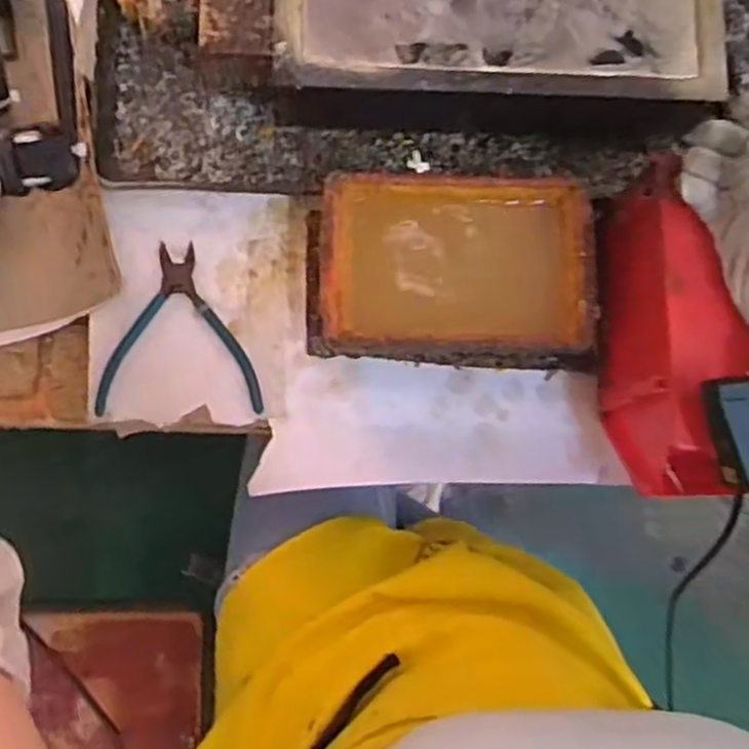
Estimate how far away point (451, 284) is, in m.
0.563
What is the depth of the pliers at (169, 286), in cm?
61.4
